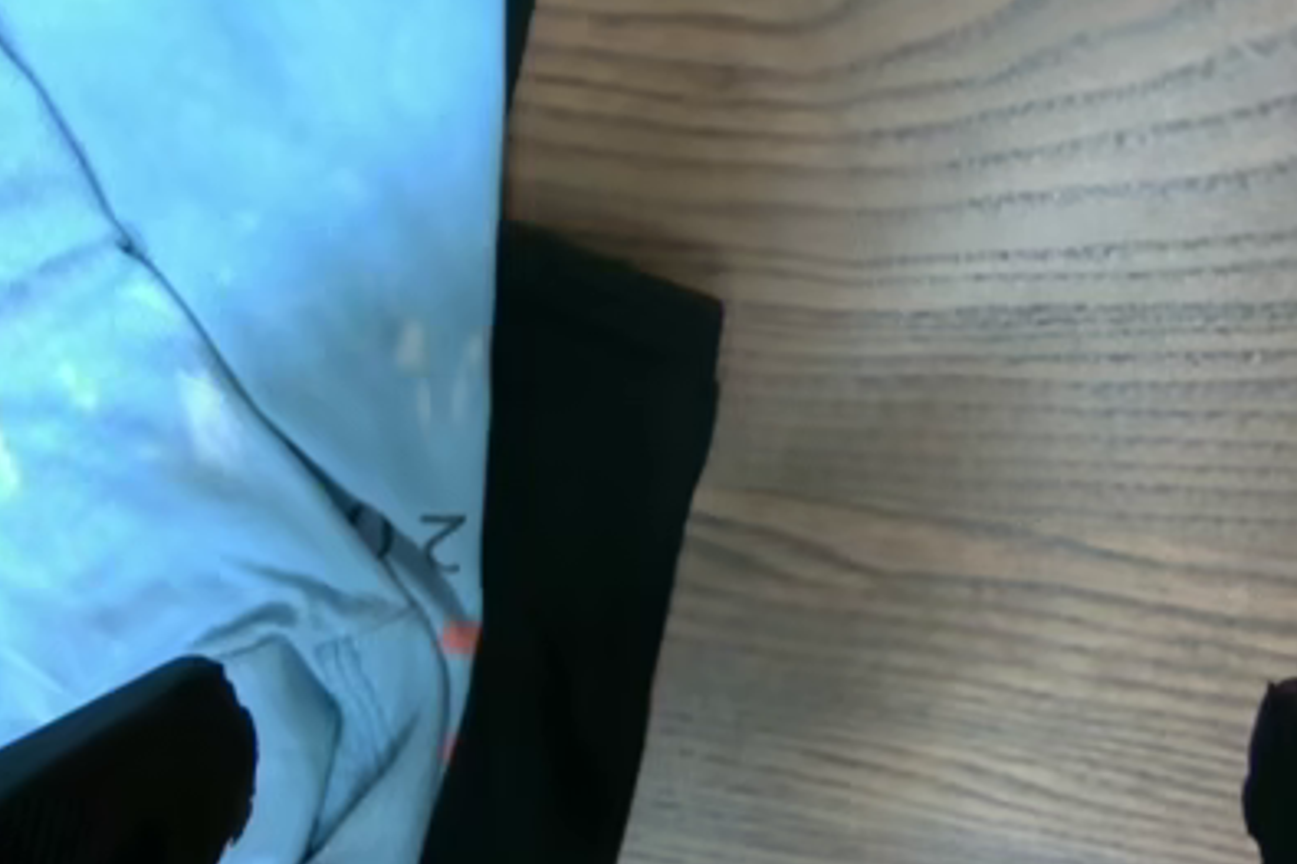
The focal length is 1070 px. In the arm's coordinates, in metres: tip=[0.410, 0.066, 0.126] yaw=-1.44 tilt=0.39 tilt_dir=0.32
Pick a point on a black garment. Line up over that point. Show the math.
Black garment: at (602, 359)
Spot straight below the gripper: (791, 455)
Gap right in the picture ≈ -0.039 m
Gap up in the picture ≈ 0.020 m
Picture right, in the arm's axes = (cos(yaw), sin(yaw)) = (cos(-1.44), sin(-1.44)) = (0.130, -0.991)
Picture up, in the arm's axes = (-sin(yaw), cos(yaw)) = (0.991, 0.130)
Move = gap right * picture right + gap up * picture up = -0.039 * (0.130, -0.991) + 0.020 * (0.991, 0.130) = (0.015, 0.041) m
New position = tip + move = (0.410, 0.066) + (0.015, 0.041) = (0.425, 0.107) m
Distance to move = sqrt(0.015^2 + 0.041^2) = 0.044 m
Lined up before the move (within 0.02 m)? 0.044 >= 0.02, so no
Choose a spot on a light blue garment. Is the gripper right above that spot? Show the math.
Light blue garment: at (100, 14)
Spot straight below the gripper: (791, 455)
Gap right in the picture ≈ -0.140 m
Gap up in the picture ≈ 0.089 m
Picture right, in the arm's axes = (cos(yaw), sin(yaw)) = (cos(-1.44), sin(-1.44)) = (0.130, -0.991)
Picture up, in the arm's axes = (-sin(yaw), cos(yaw)) = (0.991, 0.130)
Move = gap right * picture right + gap up * picture up = -0.140 * (0.130, -0.991) + 0.089 * (0.991, 0.130) = (0.070, 0.150) m
New position = tip + move = (0.410, 0.066) + (0.070, 0.150) = (0.480, 0.216) m
Distance to move = sqrt(0.070^2 + 0.150^2) = 0.166 m
Lined up (within 0.02 m)? 0.166 >= 0.02, so no
